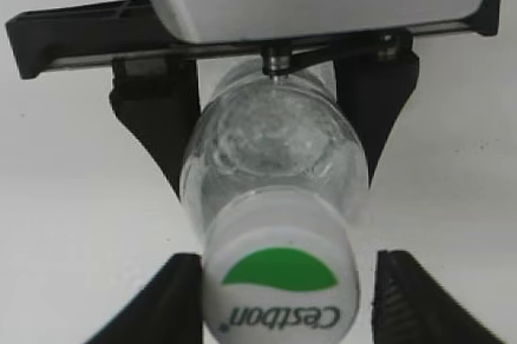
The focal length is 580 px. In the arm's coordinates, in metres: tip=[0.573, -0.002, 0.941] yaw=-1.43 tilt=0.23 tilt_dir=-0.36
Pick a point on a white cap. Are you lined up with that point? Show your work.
White cap: pixel (280, 295)
Where the gripper would land: (292, 295)
Gap right in the picture ≈ -0.003 m
Gap up in the picture ≈ 0.005 m
Picture right, in the arm's axes = (cos(yaw), sin(yaw)) = (cos(-1.43), sin(-1.43)) = (0.140, -0.990)
Picture up, in the arm's axes = (-sin(yaw), cos(yaw)) = (0.990, 0.140)
Move = gap right × picture right + gap up × picture up = -0.003 × (0.140, -0.990) + 0.005 × (0.990, 0.140) = (0.005, 0.004) m
New position = tip + move = (0.573, -0.002) + (0.005, 0.004) = (0.578, 0.002) m
Distance to move = √(0.005² + 0.004²) = 0.006 m
Lined up (within 0.02 m)? 0.006 < 0.02, so yes
